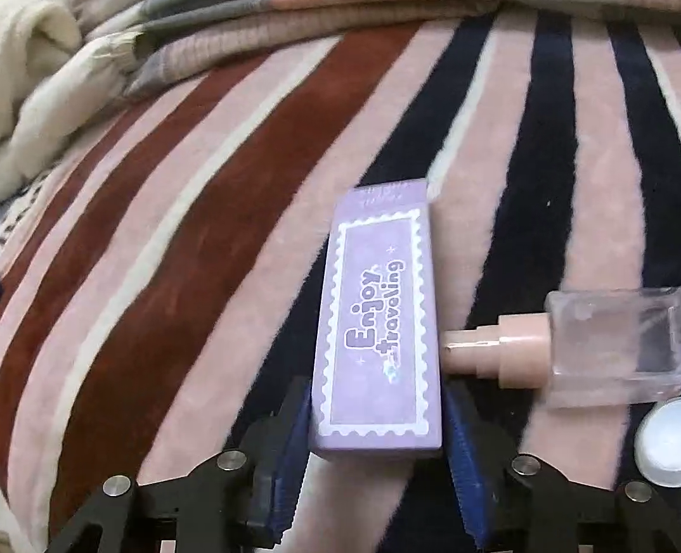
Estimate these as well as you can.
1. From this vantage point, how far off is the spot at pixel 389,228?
Looks like 13.7 cm.
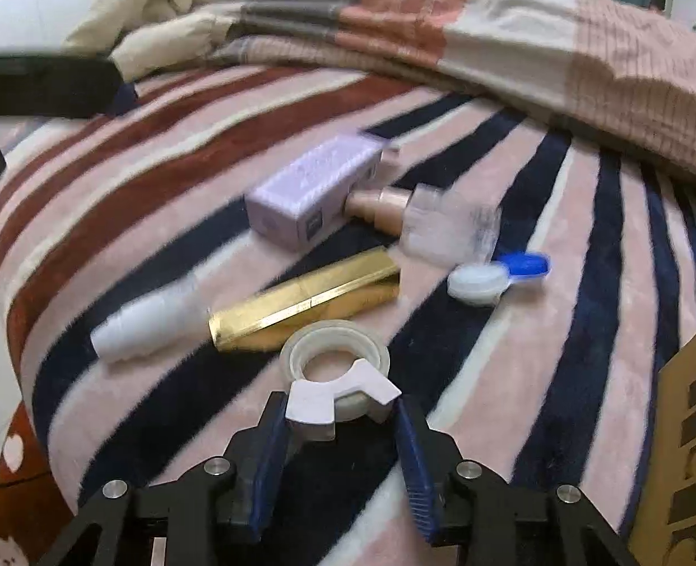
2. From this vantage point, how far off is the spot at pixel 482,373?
Looks like 13.7 cm.
